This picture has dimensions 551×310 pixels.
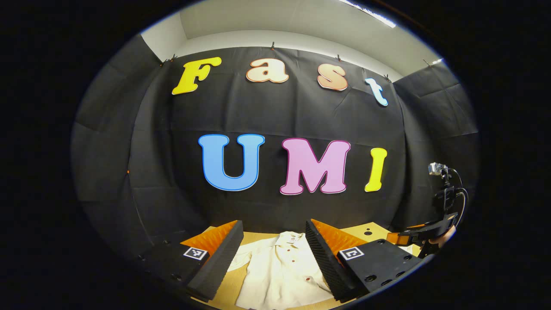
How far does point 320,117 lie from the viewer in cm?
64.1

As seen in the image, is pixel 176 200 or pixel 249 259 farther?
pixel 176 200

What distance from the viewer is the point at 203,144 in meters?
0.631

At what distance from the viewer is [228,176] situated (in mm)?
654

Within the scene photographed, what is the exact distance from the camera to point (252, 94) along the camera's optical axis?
0.636 meters

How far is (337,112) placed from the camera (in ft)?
2.090

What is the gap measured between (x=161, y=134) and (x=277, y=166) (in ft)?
2.365

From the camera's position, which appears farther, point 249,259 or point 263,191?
point 263,191

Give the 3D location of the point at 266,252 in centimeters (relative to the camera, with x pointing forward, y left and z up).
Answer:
(50.6, 4.2, -50.5)

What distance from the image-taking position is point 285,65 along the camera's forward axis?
62.2 centimetres

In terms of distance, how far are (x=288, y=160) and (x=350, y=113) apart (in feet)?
1.502

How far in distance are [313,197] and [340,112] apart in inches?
21.06

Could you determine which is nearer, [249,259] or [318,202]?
[249,259]

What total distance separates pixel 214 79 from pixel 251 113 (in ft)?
1.127

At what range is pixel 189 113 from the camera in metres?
0.620

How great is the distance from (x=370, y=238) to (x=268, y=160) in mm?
784

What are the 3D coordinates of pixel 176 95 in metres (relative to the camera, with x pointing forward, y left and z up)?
(0.603, 0.613, 0.441)

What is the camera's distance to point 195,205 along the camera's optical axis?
2.249ft

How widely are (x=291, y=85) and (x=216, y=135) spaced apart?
0.488 m

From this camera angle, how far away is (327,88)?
628 millimetres

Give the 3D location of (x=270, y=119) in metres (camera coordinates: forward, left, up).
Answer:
(0.645, 0.025, 0.213)
